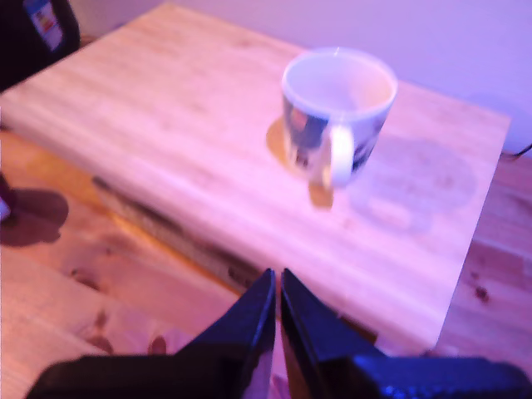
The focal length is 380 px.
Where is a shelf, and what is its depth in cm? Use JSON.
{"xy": [207, 158], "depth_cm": 35.2}
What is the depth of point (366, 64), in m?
0.297
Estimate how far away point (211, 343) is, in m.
0.083
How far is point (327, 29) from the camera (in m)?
0.547
